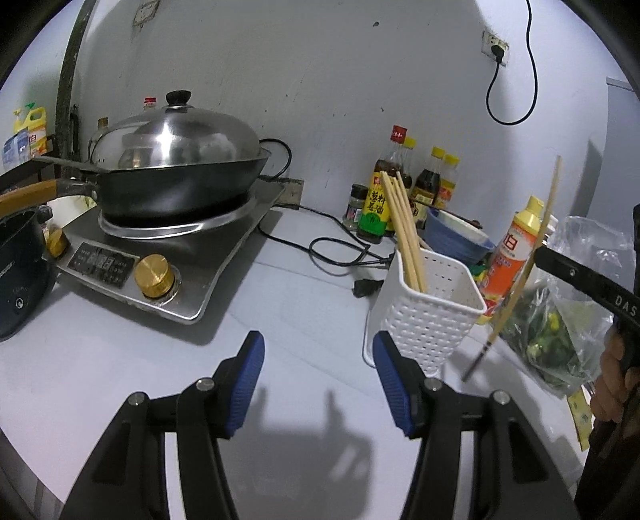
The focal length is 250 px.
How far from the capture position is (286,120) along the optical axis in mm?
503

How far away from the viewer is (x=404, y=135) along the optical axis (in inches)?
16.30

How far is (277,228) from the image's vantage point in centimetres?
51.0

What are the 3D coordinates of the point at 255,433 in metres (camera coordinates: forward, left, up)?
(0.180, 0.054, -0.143)

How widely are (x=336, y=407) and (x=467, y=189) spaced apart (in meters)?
0.636

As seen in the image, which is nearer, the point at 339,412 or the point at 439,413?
the point at 439,413

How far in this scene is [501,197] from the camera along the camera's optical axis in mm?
549

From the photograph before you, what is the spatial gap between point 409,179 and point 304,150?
261 millimetres

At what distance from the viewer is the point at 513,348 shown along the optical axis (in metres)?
0.313

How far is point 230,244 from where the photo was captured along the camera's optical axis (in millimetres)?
274

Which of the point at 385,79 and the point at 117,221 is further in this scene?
the point at 385,79

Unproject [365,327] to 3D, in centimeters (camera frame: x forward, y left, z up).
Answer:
(31.9, -6.5, -7.3)

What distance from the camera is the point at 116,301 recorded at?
0.254 m

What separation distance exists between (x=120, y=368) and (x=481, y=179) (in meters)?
0.835

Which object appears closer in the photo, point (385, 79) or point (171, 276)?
point (171, 276)

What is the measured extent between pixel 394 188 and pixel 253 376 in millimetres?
254

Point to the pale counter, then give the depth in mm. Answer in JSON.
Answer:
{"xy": [280, 304], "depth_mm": 325}

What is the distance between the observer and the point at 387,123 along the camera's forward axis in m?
0.491
